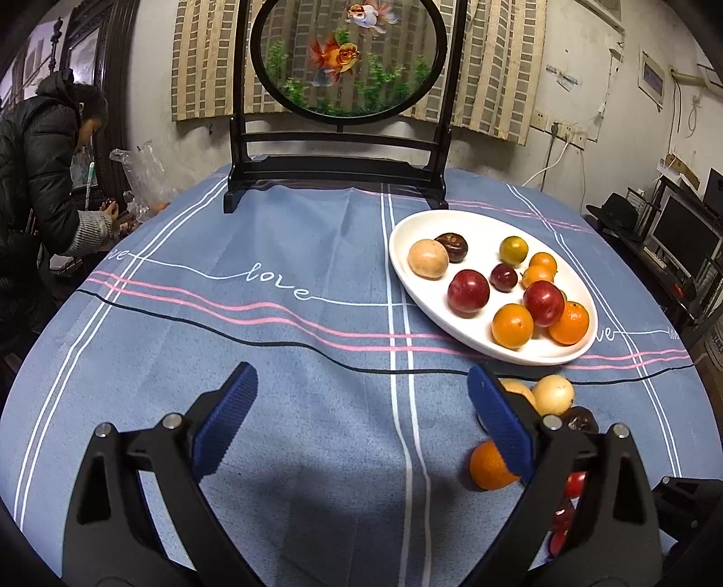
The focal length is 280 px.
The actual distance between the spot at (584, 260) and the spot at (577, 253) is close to 0.019 meters.
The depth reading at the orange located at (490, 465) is 0.120 meters.
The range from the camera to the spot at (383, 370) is 0.202 meters.
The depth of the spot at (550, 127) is 0.846 meters.
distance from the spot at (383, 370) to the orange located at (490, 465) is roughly 0.106 meters
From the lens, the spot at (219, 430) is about 0.073 meters away.
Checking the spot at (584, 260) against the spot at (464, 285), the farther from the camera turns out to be the spot at (584, 260).
